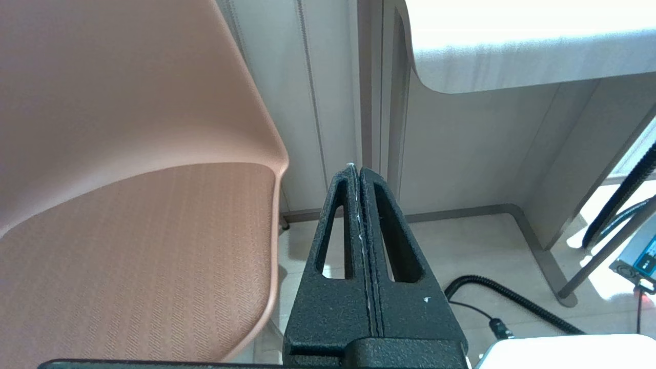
[request] Find the distance between the chair at (128, 180) and the camera. Answer in a sentence.
[reply] The chair at (128, 180) has a depth from the camera of 52.0 cm.
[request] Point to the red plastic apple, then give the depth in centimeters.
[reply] The camera can't see the red plastic apple from here.
